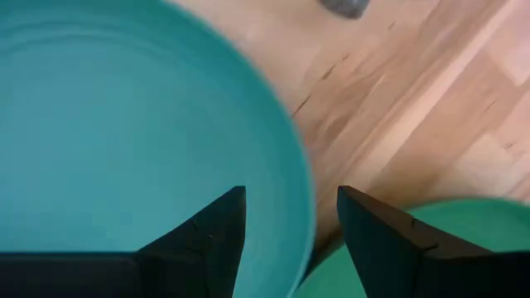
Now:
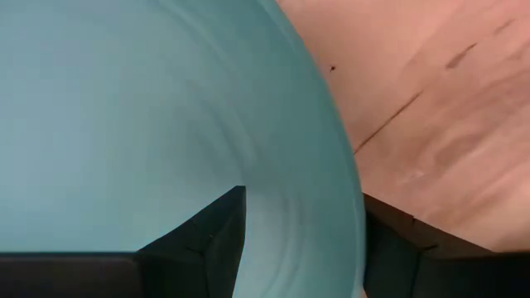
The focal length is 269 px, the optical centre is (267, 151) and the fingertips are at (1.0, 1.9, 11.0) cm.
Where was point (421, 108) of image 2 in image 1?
[314, 103]
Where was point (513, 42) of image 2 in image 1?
[352, 65]
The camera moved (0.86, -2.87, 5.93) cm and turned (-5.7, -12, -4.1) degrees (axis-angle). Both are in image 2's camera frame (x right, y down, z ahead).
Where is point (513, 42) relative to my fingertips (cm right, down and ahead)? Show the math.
In image 1: (352, 65)
Lens distortion: small
Corrected for the turn = (352, 65) rotated by (5.7, 12, 4.1) degrees = (433, 33)
Parallax in x = 433 - 513 = -80 px
Pixels from centre = 433 - 267 = 166 px
Depth = (focal length · move right - pixels from centre · move ahead) / parallax = (269 · 0.86 - 166 · 5.93) / (-80) = (231.34 - 984.38) / (-80) = -753.04 / (-80) = 9.4 cm
Right of the camera = (x - centre x) · depth / focal length = (513 - 267) · 9.4 / 269 = 8.6 cm
Down from the camera = (y - centre y) · depth / focal length = (42 - 151) · 9.4 / 269 = -3.8 cm
Offset = (right, down, depth) - fingertips = (8.6, -3.8, 9.4) - (1.0, 1.9, 11.0) = (7.6, -5.7, -1.6) cm
Between the fingers? no
